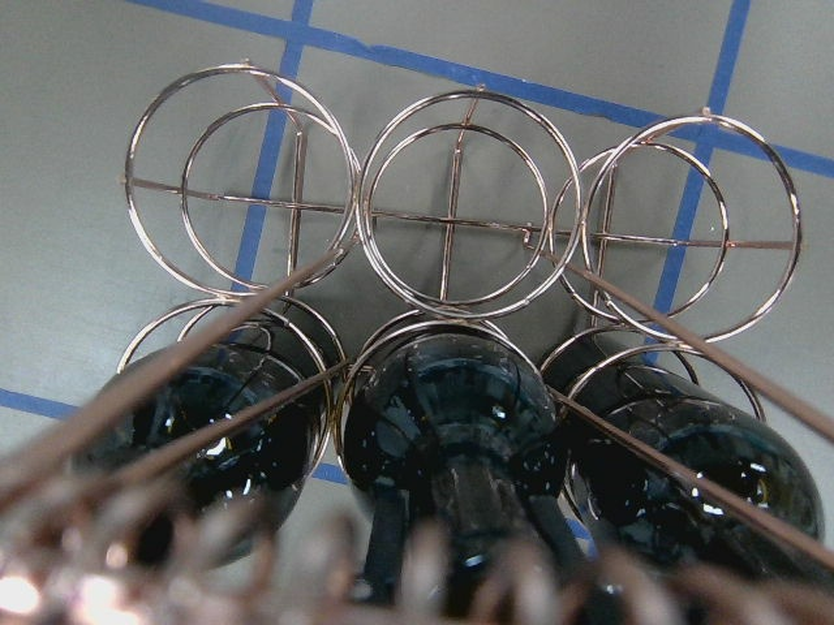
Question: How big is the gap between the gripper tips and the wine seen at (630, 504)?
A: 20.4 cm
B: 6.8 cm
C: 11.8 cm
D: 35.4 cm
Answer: B

